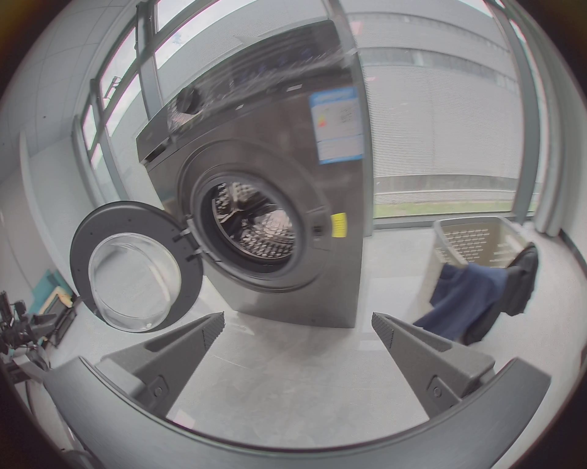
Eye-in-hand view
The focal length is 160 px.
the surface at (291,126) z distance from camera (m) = 0.222
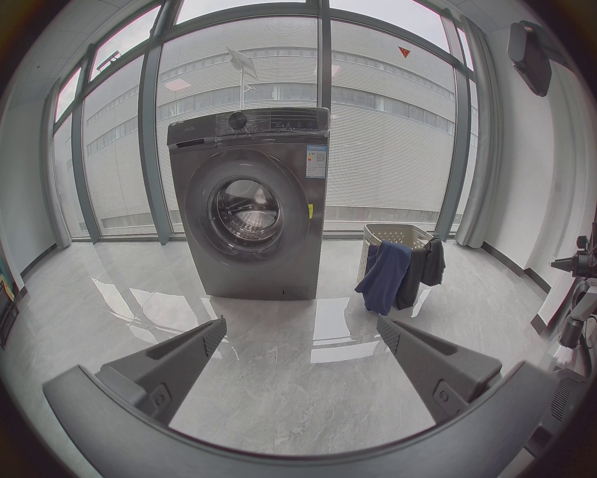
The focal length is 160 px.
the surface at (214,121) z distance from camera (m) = 0.427
